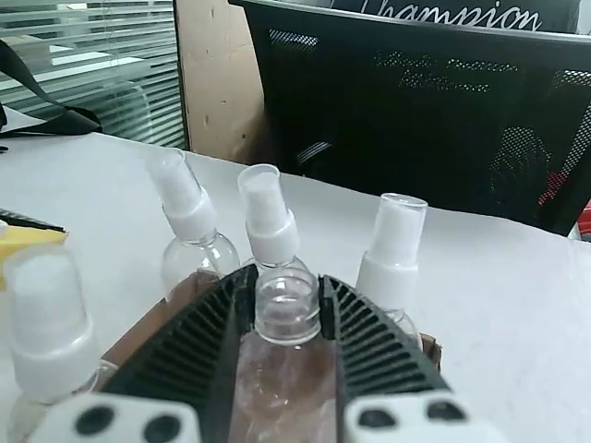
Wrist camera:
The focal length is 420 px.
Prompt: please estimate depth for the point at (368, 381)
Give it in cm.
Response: Around 8.7 centimetres.

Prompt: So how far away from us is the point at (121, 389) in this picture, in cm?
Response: Around 8.1 centimetres.

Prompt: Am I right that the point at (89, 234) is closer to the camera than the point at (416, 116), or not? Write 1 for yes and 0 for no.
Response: 1

